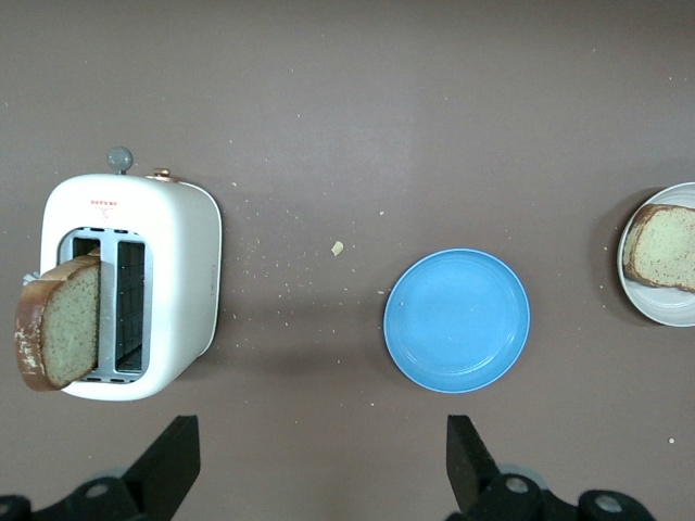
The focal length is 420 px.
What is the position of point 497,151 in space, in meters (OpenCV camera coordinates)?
(0.197, -0.153, 0.562)

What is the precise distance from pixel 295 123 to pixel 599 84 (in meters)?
0.41

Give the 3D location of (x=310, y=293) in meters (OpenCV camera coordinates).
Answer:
(-0.055, 0.038, 0.571)

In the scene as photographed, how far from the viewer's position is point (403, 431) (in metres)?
0.60

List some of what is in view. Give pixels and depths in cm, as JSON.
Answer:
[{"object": "toaster", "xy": [130, 289], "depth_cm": 43.6}]

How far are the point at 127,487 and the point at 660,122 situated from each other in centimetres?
71.1

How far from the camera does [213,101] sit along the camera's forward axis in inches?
21.07

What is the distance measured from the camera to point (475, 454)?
0.12 meters

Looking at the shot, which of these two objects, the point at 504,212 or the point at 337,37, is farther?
the point at 504,212

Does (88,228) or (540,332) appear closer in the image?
(88,228)

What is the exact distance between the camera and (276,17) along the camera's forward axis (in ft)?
1.73

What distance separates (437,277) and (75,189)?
42.3cm

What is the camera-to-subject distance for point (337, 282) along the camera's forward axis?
571 millimetres

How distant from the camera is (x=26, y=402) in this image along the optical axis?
0.57m

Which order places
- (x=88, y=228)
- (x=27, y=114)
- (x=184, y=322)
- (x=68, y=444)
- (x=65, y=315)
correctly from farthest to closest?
(x=68, y=444) → (x=27, y=114) → (x=184, y=322) → (x=88, y=228) → (x=65, y=315)

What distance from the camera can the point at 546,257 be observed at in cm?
58.3

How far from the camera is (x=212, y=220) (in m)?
0.51

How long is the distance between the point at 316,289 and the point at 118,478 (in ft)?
1.51
